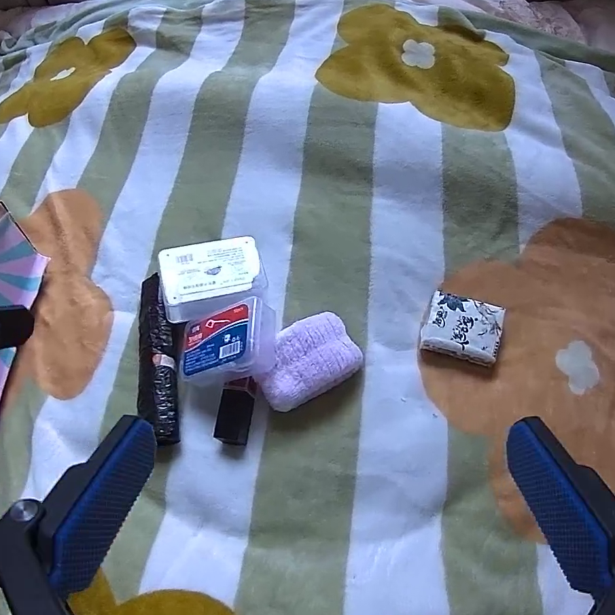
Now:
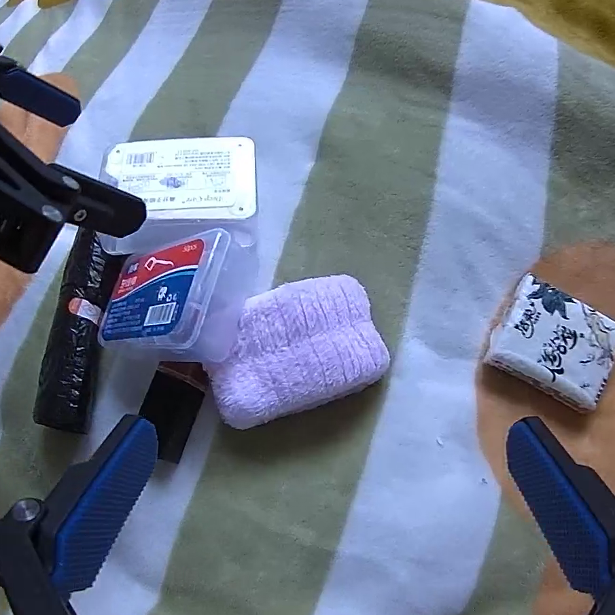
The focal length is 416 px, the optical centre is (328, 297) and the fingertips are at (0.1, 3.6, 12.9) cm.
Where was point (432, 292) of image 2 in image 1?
[380, 313]
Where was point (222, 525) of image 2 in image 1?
[283, 475]
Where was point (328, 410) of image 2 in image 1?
[333, 391]
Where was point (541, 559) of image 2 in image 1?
[485, 458]
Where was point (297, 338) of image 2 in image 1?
[310, 350]
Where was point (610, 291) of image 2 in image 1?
[496, 289]
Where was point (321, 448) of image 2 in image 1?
[333, 414]
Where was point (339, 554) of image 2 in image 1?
[358, 476]
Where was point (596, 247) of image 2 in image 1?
[482, 263]
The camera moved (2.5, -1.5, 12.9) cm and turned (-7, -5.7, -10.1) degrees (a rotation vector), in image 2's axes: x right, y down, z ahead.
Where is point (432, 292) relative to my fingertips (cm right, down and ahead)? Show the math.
Match in image 1: (380, 313)
Lens distortion: small
Without the rotation = (380, 313) rotated by (7, 5.7, 10.1) degrees = (423, 275)
Disparity in y = 275 - 292 = -17 px
Pixels from centre = 275 - 297 = -22 px
Depth = (focal length * move down - pixels from centre * move ahead) / disparity = (416 * (-1.5) - (-22) * 12.9) / (-17) = (-624 - (-283.8)) / (-17) = -340.2 / (-17) = 20.0 cm
Right of the camera = (x - centre x) * depth / focal length = (432 - 328) * 20.0 / 416 = 5.0 cm
Down from the camera = (y - centre y) * depth / focal length = (292 - 297) * 20.0 / 416 = -0.2 cm
Offset = (right, down, depth) - fingertips = (5.0, -0.2, 20.0) - (0.1, 3.6, 12.9) = (4.9, -3.8, 7.1) cm
If I closed now, would that point be between the fingertips? no
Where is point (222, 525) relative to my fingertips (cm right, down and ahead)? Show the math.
Match in image 1: (283, 475)
Lens distortion: too large to triangulate
Estimated depth: about 16.3 cm
Right of the camera: about -4.8 cm
Down from the camera: about 10.3 cm
Offset = (right, down, depth) - fingertips = (-4.8, 10.3, 16.3) - (0.1, 3.6, 12.9) = (-4.9, 6.7, 3.4) cm
If I closed now, would that point be between the fingertips? no
